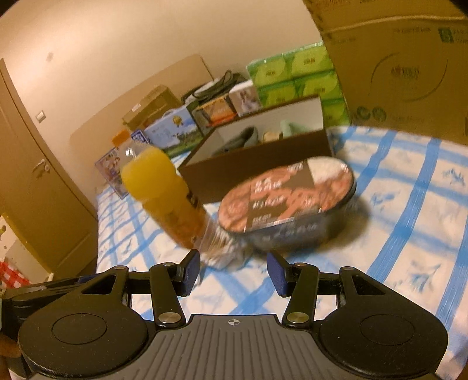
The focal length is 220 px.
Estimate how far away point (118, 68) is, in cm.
139.6
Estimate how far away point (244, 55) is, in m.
1.304
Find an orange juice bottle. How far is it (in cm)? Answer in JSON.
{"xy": [148, 173], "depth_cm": 30.9}
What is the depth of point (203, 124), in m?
0.918
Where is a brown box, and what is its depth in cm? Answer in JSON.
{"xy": [160, 100], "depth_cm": 145.0}
